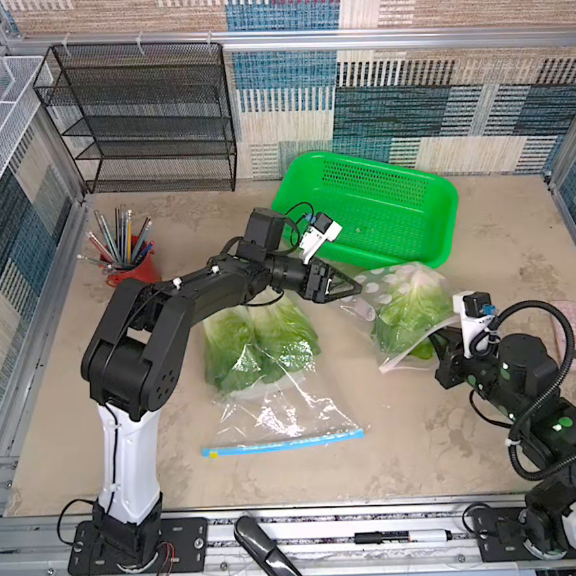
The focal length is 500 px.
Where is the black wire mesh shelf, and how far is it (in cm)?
(132, 117), 111.4 cm
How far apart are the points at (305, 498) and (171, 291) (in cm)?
43.8
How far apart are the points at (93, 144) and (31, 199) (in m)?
0.177
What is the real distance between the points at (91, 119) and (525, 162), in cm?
103.4
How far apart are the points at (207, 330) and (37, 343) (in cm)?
38.6
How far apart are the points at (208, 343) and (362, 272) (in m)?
0.300
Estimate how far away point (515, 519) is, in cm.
76.1
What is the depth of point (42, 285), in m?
1.105
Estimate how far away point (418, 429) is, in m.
0.856
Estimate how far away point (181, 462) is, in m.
0.830
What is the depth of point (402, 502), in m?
0.805
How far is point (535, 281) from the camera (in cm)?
104.5
